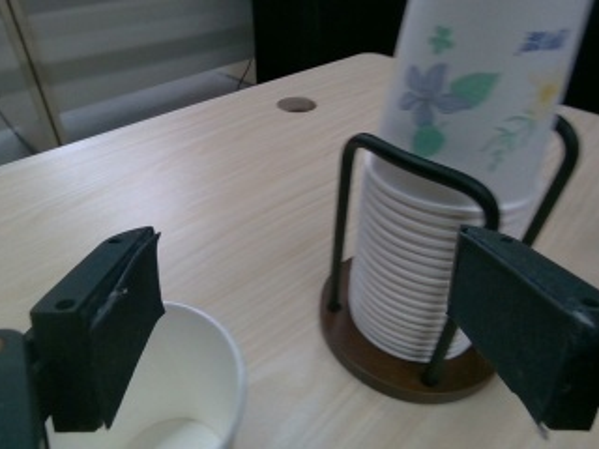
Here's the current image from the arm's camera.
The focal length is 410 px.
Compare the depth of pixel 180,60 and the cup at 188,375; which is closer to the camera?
the cup at 188,375
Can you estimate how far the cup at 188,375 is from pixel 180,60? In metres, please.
1.682 meters
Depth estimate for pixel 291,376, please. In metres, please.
0.220 meters
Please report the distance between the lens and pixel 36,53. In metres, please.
1.244 meters
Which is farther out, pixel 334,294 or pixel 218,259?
pixel 218,259
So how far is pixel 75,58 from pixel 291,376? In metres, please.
1.509 meters
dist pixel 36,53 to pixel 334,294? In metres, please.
1.460 meters
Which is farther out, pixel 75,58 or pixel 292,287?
pixel 75,58
